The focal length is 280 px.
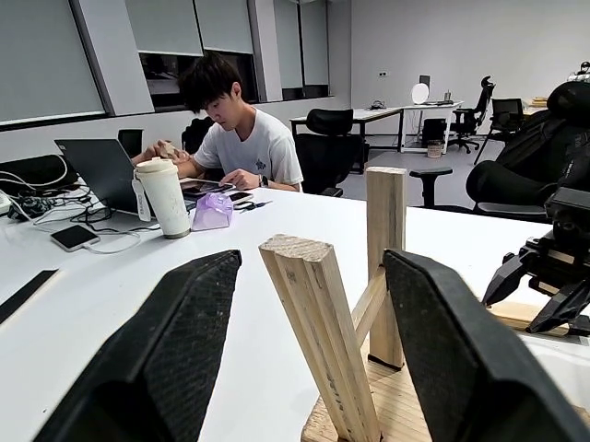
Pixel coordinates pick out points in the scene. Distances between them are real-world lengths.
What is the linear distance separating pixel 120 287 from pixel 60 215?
0.585 meters

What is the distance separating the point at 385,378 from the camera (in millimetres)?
296

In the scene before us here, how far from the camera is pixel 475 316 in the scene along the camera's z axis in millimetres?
58

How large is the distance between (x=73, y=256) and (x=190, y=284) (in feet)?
2.522

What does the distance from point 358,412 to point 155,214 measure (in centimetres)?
61.4

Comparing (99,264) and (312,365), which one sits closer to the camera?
(312,365)

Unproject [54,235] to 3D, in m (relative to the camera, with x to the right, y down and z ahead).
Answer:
(-0.654, -0.007, 0.736)

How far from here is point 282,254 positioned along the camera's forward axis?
0.135 m

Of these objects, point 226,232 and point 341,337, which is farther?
point 226,232

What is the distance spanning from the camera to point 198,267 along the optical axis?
0.253 ft

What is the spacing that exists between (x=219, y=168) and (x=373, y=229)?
109.7 cm

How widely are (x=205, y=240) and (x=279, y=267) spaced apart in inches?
22.43

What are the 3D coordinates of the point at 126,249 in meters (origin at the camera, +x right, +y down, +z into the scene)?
(-0.412, 0.026, 0.657)

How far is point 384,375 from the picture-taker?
29.8 centimetres

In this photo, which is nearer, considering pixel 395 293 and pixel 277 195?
pixel 395 293

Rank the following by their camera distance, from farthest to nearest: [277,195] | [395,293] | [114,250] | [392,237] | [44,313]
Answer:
[277,195]
[114,250]
[44,313]
[392,237]
[395,293]

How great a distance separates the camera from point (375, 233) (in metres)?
0.235

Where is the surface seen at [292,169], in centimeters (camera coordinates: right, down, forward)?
(-3.7, -26.5, 108.2)

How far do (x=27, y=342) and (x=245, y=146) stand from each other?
0.847 m

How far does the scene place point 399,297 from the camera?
0.280 feet

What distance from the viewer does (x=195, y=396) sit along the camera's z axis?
6.6 cm

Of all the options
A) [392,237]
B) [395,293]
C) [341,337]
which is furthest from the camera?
[392,237]

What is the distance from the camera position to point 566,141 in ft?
3.424
